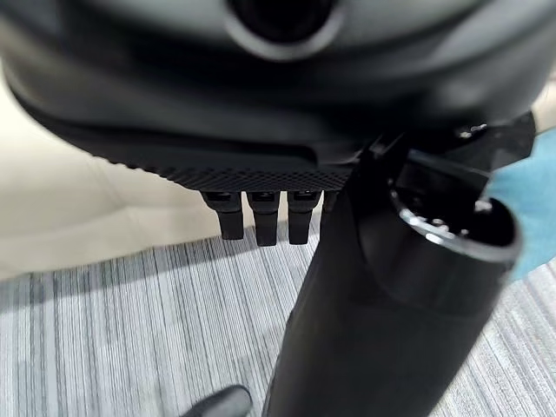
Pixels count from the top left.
(1) depth check: pixel 95,139 beyond pixel 229,182?
Solution: Nope.
(2) Estimate depth: pixel 370,369. Reply in plain English.
Solution: 69 millimeters from the camera.
(3) If I'm looking through this camera, how far away is pixel 155,144? Reply in plain English.
Solution: It's roughly 64 millimeters from the lens.
(4) What's the depth of pixel 249,163 in this frame? Reply in plain English.
Solution: About 72 millimeters.
(5) Say whether pixel 381,212 is located less than 30 millimeters from the camera that shot this.
Solution: Nope.
